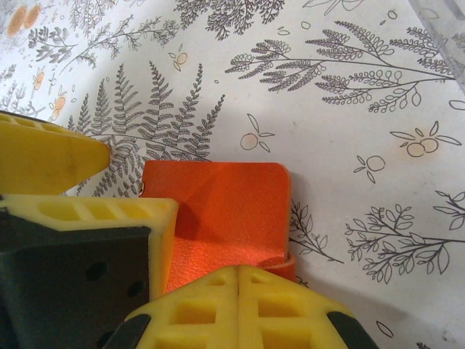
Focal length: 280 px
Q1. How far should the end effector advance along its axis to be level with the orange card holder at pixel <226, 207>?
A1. 2.5 centimeters

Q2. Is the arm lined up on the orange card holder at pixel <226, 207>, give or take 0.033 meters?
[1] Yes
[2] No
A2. 1

